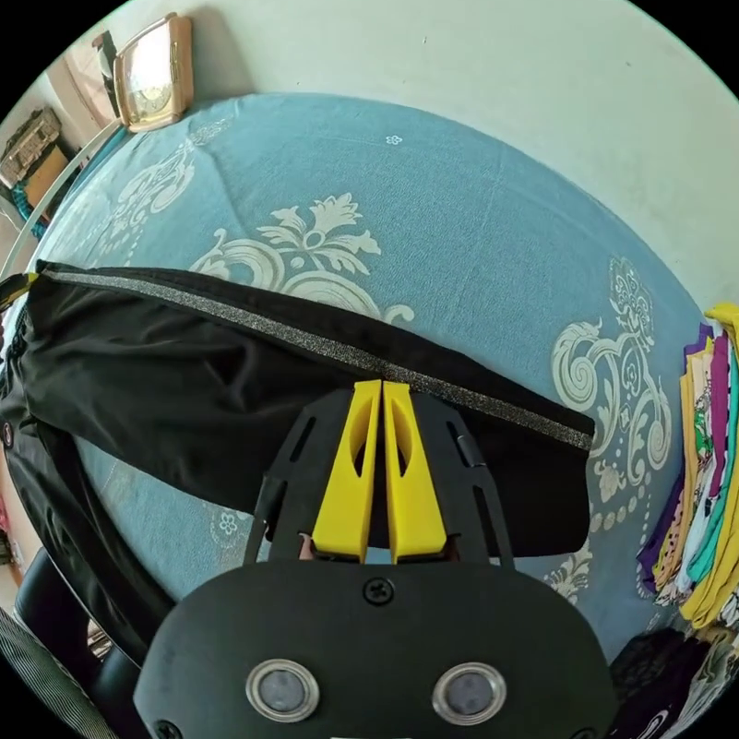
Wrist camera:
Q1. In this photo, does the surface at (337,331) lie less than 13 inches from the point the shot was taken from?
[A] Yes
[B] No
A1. [A]

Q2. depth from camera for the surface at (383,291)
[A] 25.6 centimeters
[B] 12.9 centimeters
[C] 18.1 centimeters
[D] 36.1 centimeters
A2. [A]

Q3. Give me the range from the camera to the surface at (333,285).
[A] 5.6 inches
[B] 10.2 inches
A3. [B]

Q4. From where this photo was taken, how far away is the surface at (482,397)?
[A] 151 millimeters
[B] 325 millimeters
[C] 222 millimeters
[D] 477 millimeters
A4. [C]

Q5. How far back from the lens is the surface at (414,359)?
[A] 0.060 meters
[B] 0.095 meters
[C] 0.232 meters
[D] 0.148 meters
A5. [C]

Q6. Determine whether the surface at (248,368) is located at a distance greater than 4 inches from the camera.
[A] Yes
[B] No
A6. [A]

